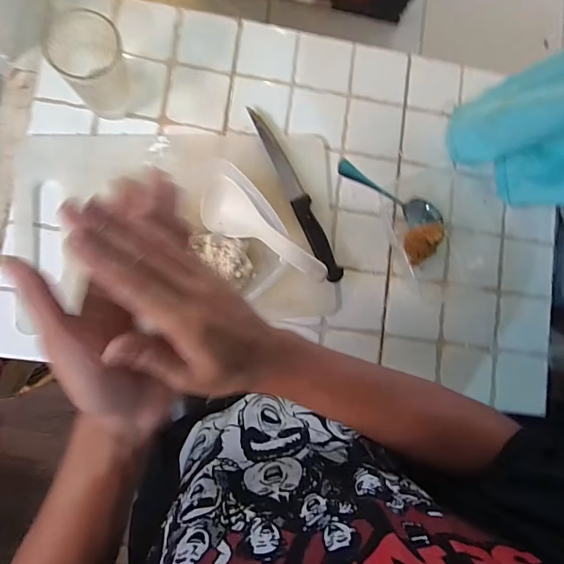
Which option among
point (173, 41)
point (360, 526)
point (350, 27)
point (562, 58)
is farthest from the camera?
point (350, 27)

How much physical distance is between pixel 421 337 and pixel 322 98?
0.36 meters

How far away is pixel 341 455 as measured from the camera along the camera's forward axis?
382 mm

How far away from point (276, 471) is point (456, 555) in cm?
15.5

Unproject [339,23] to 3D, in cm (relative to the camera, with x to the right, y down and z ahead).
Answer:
(22.3, -99.5, 162.8)

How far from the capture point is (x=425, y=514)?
0.28 metres

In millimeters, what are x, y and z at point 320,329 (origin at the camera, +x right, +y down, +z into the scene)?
(53, 64, 571)

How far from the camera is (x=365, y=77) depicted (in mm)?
609

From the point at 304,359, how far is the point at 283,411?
0.15 metres

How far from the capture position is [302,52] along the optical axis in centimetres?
60.0

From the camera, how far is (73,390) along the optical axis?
25.9 cm

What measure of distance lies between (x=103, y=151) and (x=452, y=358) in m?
0.55

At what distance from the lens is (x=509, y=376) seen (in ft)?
1.96

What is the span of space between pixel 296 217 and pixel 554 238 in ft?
1.29

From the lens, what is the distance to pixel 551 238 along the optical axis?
62.8cm

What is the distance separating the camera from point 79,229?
0.841ft

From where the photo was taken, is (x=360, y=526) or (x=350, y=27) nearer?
(x=360, y=526)

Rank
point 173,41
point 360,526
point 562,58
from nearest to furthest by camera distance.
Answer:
point 360,526
point 562,58
point 173,41

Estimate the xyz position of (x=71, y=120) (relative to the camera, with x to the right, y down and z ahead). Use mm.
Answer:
(-277, -212, 555)

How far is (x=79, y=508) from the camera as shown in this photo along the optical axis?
0.29 metres

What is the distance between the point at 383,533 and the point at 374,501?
31mm
